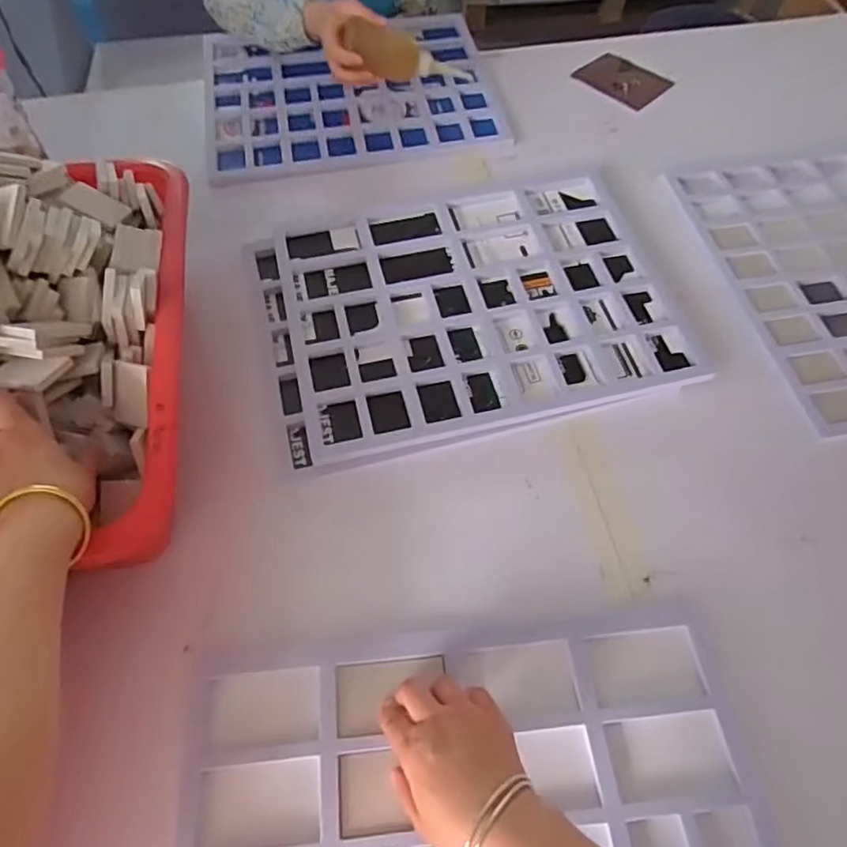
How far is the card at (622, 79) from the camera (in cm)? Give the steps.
Edges: (571, 73), (674, 84)
True size ~ 15.7 cm
Apparent size = sqrt((674 - 571)**2 + (84 - 73)**2) = 104 px
Focal length ~ 620 px
Distance = focal length * true size / apparent size = 620 * 15.7 / 104 = 93.6 cm
